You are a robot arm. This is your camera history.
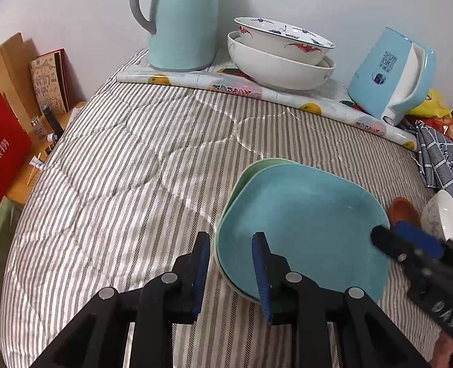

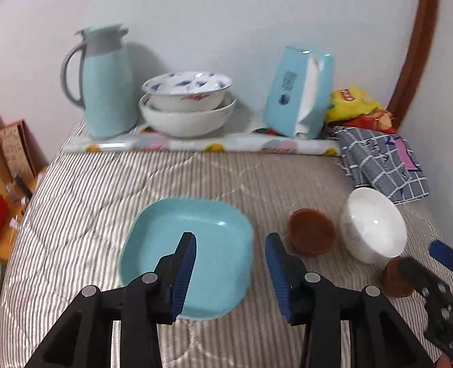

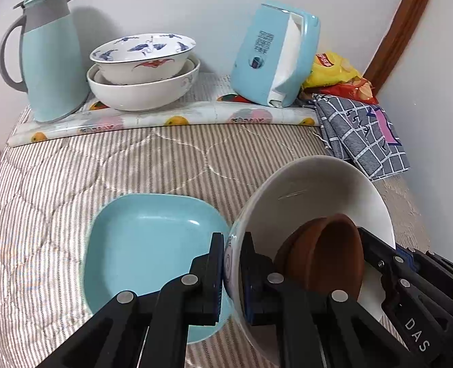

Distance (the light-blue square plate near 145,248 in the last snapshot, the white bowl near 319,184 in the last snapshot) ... 17.7 cm
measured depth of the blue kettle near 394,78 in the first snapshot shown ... 25.6 cm
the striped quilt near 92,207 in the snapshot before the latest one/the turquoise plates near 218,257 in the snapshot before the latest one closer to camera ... the turquoise plates
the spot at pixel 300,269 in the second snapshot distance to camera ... 8.2 cm
